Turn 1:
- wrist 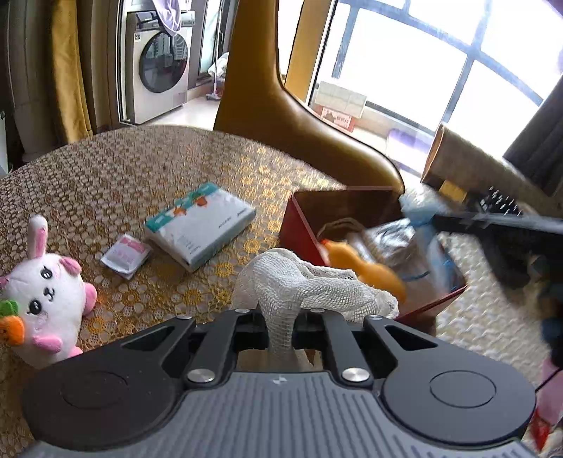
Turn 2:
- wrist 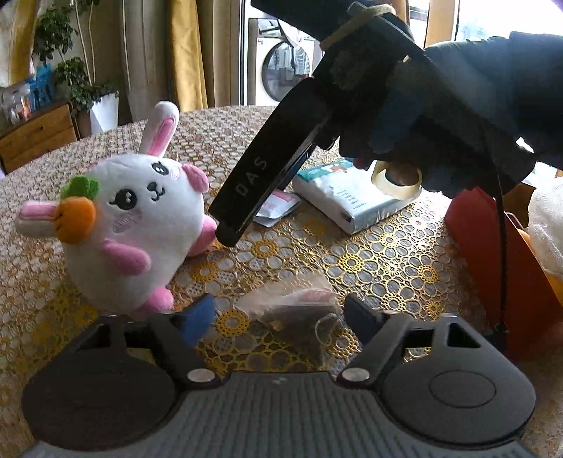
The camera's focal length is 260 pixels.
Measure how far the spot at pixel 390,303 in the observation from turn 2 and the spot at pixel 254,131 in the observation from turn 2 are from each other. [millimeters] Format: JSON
{"estimate_mm": 334}
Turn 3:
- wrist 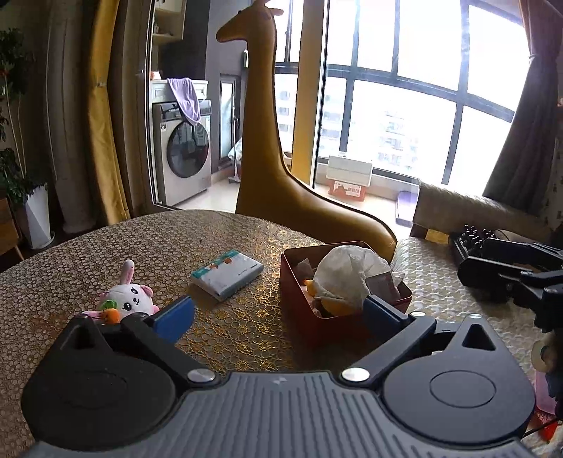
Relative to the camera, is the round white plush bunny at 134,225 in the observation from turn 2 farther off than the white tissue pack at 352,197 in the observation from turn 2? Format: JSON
{"estimate": false}
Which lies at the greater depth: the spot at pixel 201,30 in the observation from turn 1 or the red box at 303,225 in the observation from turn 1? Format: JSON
{"estimate": "spot at pixel 201,30 in the observation from turn 1"}
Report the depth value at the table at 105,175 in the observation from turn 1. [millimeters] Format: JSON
{"estimate_mm": 362}
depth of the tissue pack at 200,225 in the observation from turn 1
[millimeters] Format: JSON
{"estimate_mm": 295}
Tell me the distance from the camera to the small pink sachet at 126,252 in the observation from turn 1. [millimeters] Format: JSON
{"estimate_mm": 266}
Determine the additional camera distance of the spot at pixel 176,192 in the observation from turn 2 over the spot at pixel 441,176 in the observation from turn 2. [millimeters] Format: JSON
{"estimate_mm": 26}
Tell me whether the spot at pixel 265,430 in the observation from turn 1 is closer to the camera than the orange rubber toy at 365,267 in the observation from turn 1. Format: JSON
{"estimate": true}
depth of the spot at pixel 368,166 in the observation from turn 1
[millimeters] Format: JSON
{"estimate_mm": 687}
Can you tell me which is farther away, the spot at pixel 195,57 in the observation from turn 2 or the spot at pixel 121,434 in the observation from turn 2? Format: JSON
{"estimate": "spot at pixel 195,57 in the observation from turn 2"}
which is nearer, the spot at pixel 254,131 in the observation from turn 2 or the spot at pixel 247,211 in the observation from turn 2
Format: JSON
{"estimate": "spot at pixel 247,211 in the observation from turn 2"}
